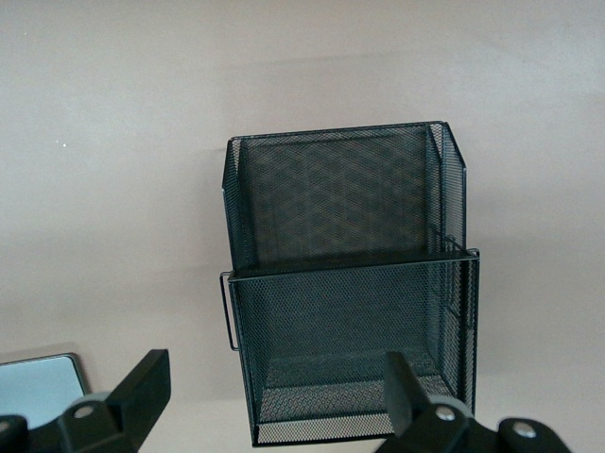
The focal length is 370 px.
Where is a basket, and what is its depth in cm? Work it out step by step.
Pixel: (355, 269)
Edge pixels: (229, 293), (478, 274)
Apparent size = √((478 − 229)² + (293 − 274)²) = 250 px
True size ≈ 24.9 cm
Distance from the camera = focal length × true size / apparent size = 370 × 24.9 / 250 = 36.9 cm
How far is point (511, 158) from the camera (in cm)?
48.2
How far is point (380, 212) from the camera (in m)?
0.496
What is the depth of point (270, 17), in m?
0.442
